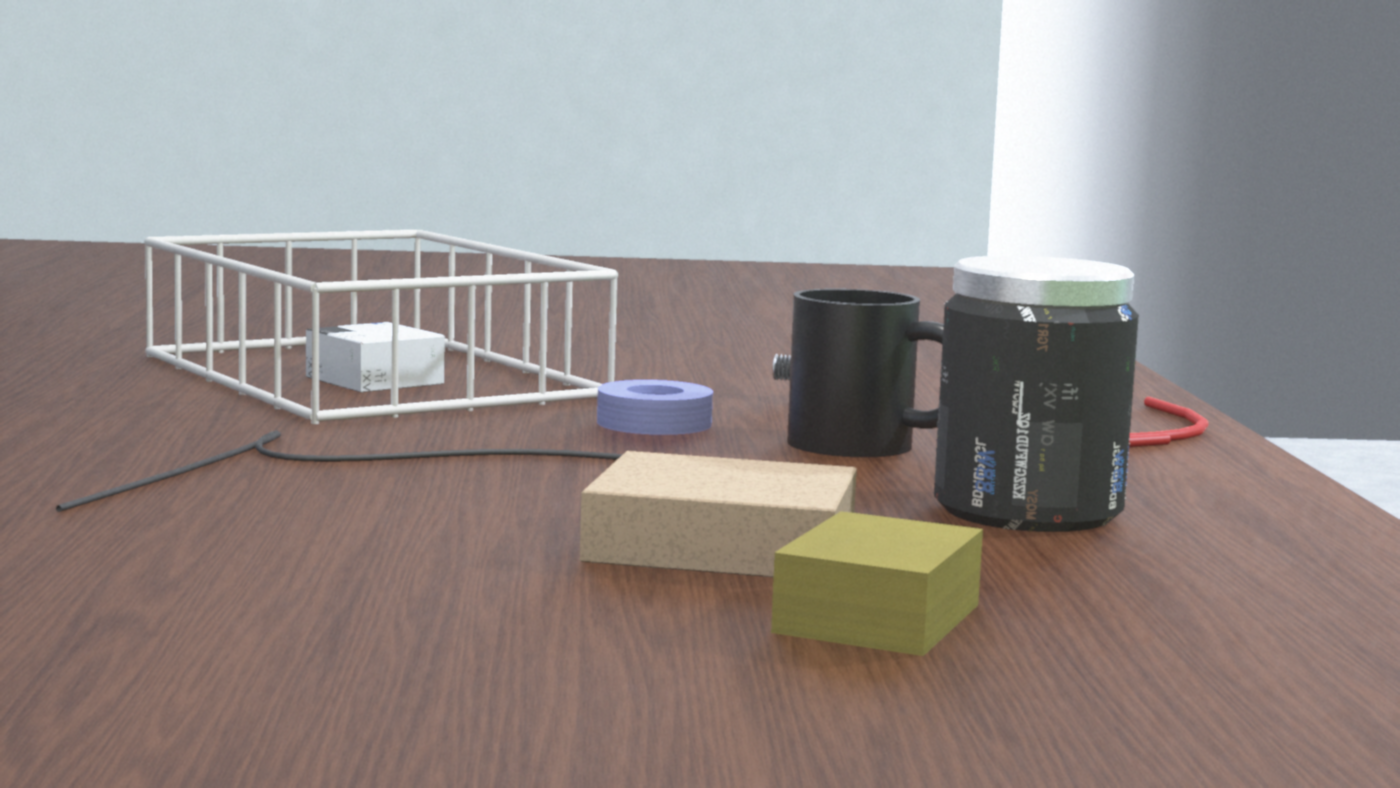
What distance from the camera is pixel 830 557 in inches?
28.60

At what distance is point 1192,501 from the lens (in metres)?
0.98

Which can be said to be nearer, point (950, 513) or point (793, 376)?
point (950, 513)

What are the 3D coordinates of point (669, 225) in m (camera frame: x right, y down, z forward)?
(-0.082, -0.452, 5.445)

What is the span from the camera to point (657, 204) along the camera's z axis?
5402 mm

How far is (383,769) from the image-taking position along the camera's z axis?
0.59 meters

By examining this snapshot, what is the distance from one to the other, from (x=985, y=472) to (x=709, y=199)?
4671mm

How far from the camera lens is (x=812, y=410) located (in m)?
1.06

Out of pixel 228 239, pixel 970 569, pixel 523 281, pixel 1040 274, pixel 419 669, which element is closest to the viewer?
pixel 419 669

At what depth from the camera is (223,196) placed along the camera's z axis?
4460 millimetres

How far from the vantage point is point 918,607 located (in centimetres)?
71.3

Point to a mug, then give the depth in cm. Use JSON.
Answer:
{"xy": [856, 372], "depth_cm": 104.6}

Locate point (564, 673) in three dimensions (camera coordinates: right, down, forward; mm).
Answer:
(-45, 94, 681)

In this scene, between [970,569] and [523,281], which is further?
[523,281]

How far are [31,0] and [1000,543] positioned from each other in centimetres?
362.5

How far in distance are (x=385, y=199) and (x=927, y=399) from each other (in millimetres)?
3672

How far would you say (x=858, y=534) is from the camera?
30.01 inches

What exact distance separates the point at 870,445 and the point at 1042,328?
7.44 inches
